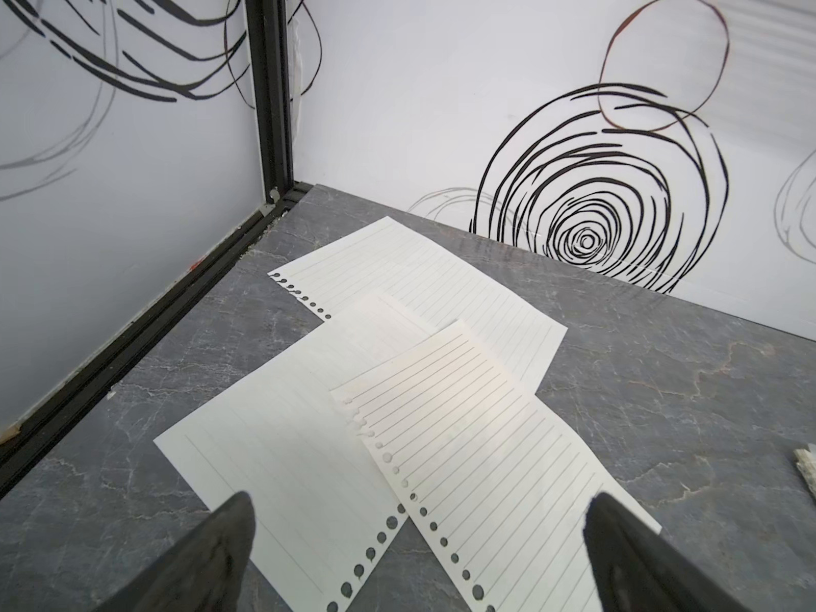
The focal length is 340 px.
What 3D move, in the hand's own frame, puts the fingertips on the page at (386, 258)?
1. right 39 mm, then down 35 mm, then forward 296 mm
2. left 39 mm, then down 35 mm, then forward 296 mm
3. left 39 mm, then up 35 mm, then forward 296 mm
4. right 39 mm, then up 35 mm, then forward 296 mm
2
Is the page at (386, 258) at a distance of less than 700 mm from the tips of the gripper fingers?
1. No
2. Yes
2
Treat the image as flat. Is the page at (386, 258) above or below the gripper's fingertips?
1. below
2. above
2
